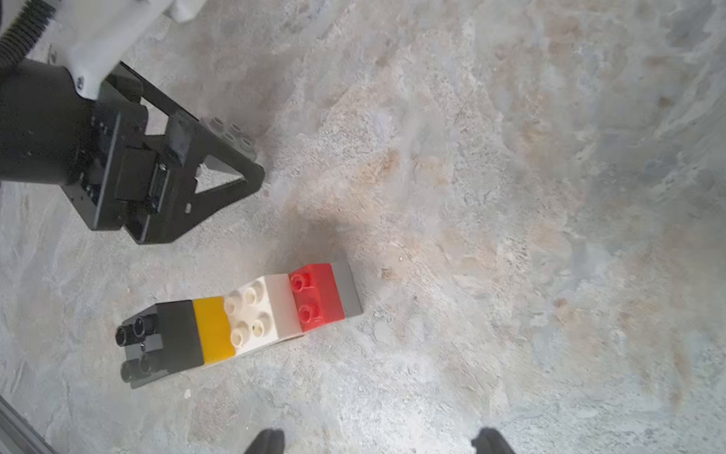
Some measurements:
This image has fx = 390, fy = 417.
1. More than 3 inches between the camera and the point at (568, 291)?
yes
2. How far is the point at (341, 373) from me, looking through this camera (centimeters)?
25.1 centimeters
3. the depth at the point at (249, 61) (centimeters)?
30.8 centimeters
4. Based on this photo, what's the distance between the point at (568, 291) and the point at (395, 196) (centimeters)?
10.5 centimeters
